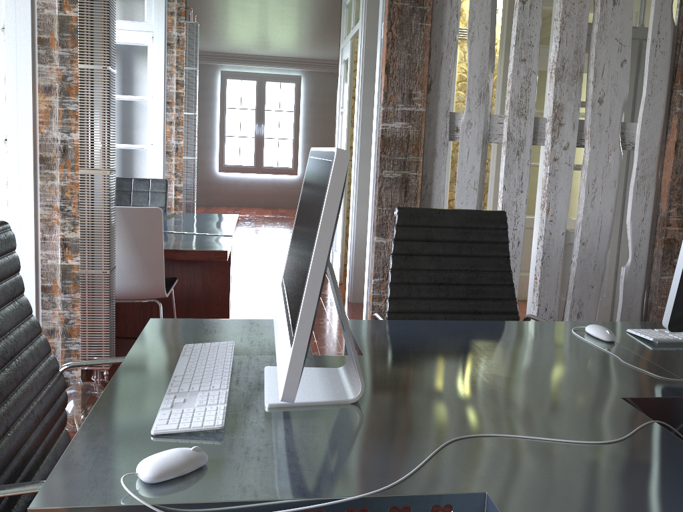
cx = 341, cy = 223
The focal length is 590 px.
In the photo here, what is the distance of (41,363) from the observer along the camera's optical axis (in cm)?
133

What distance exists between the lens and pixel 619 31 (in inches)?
97.6

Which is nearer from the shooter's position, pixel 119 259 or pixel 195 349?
pixel 195 349

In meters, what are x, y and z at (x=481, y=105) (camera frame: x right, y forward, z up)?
(0.58, 2.44, 0.48)

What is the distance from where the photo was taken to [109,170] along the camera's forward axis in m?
2.38

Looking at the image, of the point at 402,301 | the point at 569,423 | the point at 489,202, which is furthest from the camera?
the point at 489,202

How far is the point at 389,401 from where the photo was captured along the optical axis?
3.78ft

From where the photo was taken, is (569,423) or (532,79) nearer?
(569,423)

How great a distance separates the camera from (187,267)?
359 cm

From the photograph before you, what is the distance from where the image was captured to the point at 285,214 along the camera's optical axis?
1100cm

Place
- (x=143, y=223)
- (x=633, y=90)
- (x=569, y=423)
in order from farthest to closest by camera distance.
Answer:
(x=633, y=90) → (x=143, y=223) → (x=569, y=423)

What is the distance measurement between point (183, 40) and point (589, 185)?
12.9ft

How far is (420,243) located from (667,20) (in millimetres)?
1493

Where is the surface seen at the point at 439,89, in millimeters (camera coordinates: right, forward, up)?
(401, 2404, 546)

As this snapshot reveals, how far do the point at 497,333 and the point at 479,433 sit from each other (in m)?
0.63

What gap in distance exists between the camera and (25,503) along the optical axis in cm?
117

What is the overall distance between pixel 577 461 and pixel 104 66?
6.78ft

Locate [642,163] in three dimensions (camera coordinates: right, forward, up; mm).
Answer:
(1310, 2569, 258)

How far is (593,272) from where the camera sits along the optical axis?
260 centimetres

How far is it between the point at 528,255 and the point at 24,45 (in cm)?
413

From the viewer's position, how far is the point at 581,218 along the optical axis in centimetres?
257

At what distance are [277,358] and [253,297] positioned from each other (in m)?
3.74

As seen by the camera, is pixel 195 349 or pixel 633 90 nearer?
pixel 195 349
